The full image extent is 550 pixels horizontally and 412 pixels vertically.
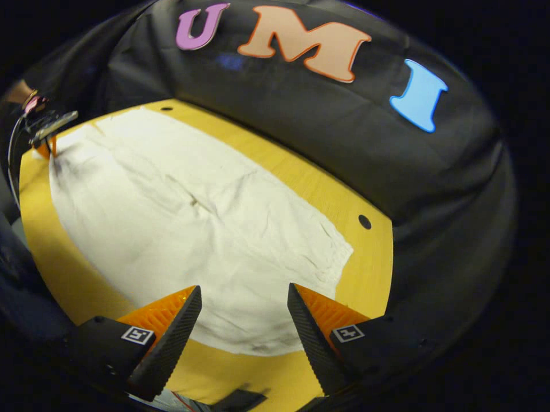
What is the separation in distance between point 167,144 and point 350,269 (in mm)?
506

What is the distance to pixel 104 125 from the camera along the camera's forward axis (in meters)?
0.321

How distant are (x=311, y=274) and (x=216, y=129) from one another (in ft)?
1.592

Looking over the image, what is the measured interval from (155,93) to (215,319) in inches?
35.44

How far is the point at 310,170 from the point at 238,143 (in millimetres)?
214

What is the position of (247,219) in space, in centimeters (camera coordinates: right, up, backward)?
(-4.5, -2.6, -30.1)

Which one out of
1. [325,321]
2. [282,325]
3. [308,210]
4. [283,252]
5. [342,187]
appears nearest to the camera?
[325,321]

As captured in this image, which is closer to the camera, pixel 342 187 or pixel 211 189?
pixel 211 189

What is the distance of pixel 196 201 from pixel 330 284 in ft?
0.917

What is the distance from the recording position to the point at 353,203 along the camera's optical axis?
48.1 cm

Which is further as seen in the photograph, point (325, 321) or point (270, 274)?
point (270, 274)

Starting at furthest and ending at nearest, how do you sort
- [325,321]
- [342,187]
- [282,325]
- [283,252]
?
[342,187] → [283,252] → [282,325] → [325,321]

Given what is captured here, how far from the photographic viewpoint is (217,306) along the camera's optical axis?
189 millimetres

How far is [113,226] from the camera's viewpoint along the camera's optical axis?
7.50 inches

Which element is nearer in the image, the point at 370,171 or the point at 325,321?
the point at 325,321

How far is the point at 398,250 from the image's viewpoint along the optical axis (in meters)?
0.554

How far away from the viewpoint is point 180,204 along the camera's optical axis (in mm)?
266

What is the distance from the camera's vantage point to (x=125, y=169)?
0.261 m

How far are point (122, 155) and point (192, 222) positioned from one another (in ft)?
0.833

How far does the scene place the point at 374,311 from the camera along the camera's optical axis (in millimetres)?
275

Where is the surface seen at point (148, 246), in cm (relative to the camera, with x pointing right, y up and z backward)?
(-17.2, -6.3, -20.1)

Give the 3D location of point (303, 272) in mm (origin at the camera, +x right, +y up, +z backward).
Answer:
(49, -118, -273)

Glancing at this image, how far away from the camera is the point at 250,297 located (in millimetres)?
214
